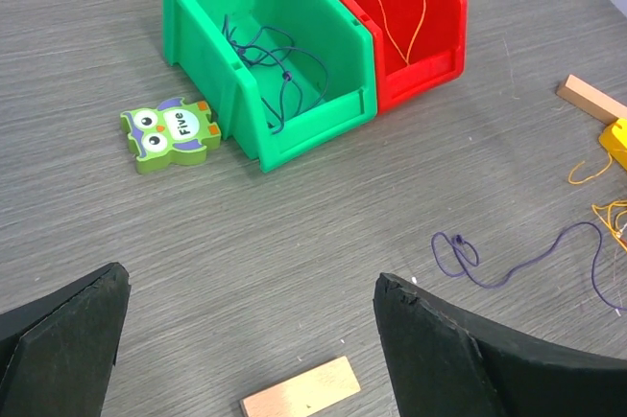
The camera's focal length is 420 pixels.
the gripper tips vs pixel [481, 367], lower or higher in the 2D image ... higher
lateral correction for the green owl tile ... left
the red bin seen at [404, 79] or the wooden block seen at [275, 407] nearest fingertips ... the wooden block
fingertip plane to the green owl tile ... 18.2 cm
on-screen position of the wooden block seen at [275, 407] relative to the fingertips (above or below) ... below
